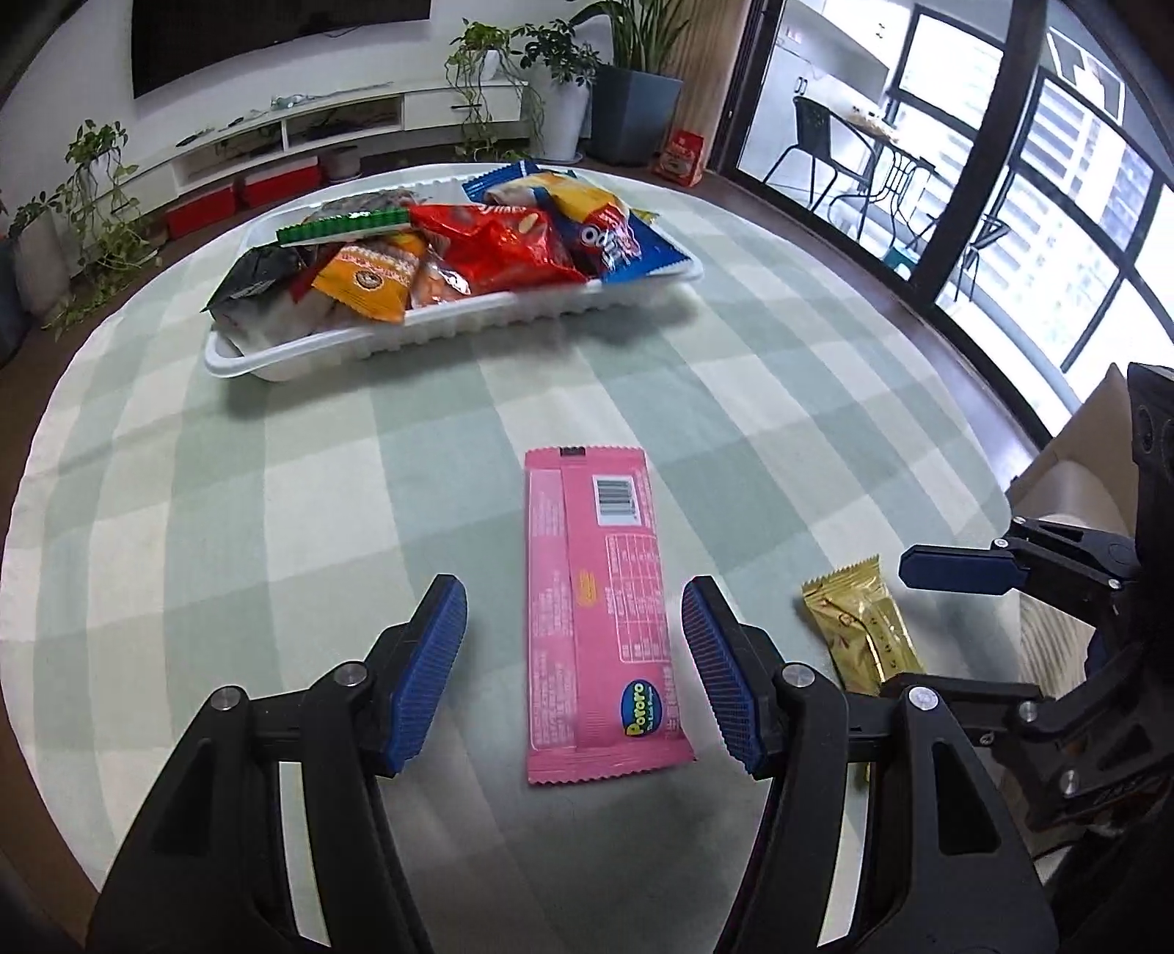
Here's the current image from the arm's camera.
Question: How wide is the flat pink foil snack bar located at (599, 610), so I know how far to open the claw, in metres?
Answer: 0.048 metres

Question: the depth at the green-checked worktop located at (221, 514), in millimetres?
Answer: 154 millimetres

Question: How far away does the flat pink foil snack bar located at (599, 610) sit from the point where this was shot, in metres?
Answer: 0.146 metres

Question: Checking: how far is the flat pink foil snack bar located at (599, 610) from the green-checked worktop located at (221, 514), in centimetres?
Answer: 16.5 centimetres

